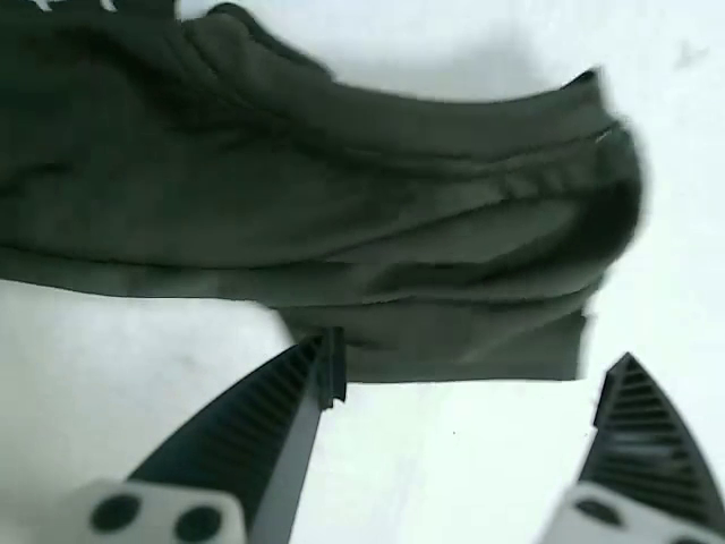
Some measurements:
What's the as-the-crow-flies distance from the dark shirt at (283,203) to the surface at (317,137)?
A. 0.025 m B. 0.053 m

A. 0.025 m

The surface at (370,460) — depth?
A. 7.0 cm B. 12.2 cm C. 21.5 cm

C. 21.5 cm

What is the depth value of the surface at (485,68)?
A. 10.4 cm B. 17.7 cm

B. 17.7 cm

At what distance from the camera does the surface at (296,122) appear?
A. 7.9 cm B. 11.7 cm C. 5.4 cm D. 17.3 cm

D. 17.3 cm

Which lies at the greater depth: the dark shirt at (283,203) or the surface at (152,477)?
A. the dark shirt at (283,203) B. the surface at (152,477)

A. the dark shirt at (283,203)

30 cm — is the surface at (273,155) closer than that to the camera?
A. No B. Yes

B. Yes

